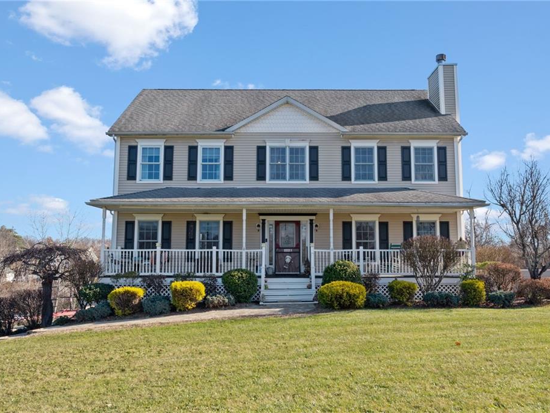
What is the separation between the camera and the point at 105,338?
919cm

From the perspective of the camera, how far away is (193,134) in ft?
55.5

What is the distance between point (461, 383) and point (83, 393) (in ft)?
17.5

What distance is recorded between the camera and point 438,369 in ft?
20.9

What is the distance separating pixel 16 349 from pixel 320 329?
20.5ft

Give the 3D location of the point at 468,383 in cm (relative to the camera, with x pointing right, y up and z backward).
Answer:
(266, -244, -580)

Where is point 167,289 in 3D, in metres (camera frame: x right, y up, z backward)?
(-3.43, -2.67, -13.81)

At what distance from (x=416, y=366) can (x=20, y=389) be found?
600 cm

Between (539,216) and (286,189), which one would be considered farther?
(539,216)

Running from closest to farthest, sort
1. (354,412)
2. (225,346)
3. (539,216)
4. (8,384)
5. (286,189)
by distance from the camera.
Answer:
(354,412), (8,384), (225,346), (286,189), (539,216)

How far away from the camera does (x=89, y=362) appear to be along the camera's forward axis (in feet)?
24.9

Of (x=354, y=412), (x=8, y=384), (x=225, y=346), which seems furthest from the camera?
(x=225, y=346)

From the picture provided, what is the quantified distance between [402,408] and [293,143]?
12.9 meters

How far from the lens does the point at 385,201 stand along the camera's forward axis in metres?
14.4

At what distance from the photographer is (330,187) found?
1667 centimetres

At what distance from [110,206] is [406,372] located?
11912mm

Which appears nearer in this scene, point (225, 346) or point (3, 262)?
point (225, 346)

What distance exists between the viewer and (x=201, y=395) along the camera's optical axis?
583 cm

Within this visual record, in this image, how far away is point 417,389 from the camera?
566cm

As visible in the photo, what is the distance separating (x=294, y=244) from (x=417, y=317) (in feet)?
22.8

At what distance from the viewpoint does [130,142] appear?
17146 millimetres

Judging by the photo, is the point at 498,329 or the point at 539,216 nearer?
the point at 498,329

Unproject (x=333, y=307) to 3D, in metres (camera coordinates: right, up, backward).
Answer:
(1.54, -2.69, -11.27)
